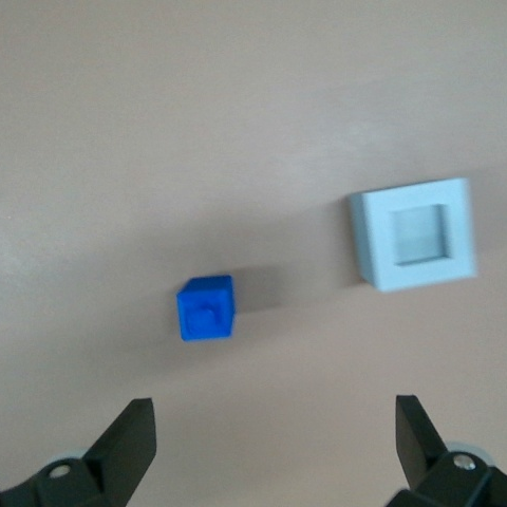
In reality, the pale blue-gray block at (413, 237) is 4.3in wide.
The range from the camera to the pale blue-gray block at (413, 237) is 14.9in.
